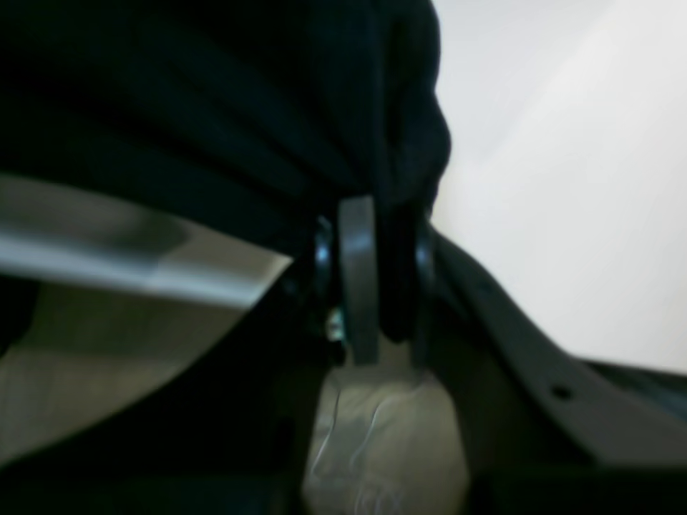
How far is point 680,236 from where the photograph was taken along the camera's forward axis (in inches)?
10.40

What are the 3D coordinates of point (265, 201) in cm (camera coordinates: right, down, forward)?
(-2.7, -2.0, 14.7)

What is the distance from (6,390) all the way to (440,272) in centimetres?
107.9

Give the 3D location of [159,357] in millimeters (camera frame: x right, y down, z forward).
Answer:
(-411, 227, 943)

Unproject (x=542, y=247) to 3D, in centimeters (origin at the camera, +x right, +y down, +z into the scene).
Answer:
(12.2, -0.6, 22.8)

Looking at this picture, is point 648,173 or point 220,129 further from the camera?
point 648,173

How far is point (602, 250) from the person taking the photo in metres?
0.244

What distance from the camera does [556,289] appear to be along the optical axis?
242 millimetres

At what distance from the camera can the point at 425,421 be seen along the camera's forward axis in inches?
49.05

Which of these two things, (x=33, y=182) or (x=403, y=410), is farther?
(x=403, y=410)

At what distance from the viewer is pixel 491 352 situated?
64 millimetres

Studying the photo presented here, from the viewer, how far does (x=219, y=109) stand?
0.442 feet

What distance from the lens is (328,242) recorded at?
0.324 feet

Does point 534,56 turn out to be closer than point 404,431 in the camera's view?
Yes

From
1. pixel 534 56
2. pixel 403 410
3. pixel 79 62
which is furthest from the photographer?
pixel 403 410

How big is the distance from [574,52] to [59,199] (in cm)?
24.0

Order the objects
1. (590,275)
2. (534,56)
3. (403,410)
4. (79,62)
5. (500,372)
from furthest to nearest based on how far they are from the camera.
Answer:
1. (403,410)
2. (590,275)
3. (534,56)
4. (79,62)
5. (500,372)

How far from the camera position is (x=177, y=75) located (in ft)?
0.433

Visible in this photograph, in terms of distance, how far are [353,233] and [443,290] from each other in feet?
0.087

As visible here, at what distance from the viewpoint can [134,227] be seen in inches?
6.14

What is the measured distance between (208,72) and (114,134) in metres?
0.037

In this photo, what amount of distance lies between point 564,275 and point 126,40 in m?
0.251

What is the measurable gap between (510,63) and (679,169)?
163 mm
